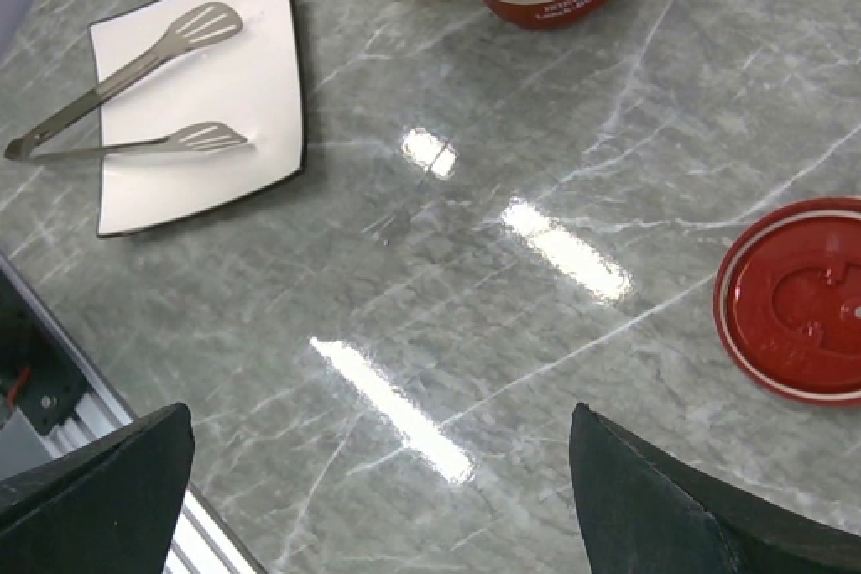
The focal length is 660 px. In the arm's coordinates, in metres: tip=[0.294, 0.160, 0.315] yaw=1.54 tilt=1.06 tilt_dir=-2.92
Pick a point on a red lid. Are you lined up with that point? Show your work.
Red lid: pixel (821, 281)
Where the gripper would land if it went straight down: (584, 427)
Gap right in the picture: about 0.137 m
Gap up in the picture: about 0.083 m
Picture right, in the arm's axes = (cos(yaw), sin(yaw)) = (cos(1.54), sin(1.54)) = (0.031, 1.000)
Picture up, in the arm's axes = (-sin(yaw), cos(yaw)) = (-1.000, 0.031)
Move = gap right * picture right + gap up * picture up = 0.137 * (0.031, 1.000) + 0.083 * (-1.000, 0.031) = (-0.079, 0.140) m
Target = tip + move = (0.294, 0.160) + (-0.079, 0.140) = (0.215, 0.300) m
Length of the move = sqrt((-0.079)^2 + 0.140^2) = 0.161 m
Lined up (within 0.02 m)? 0.161 >= 0.02, so no
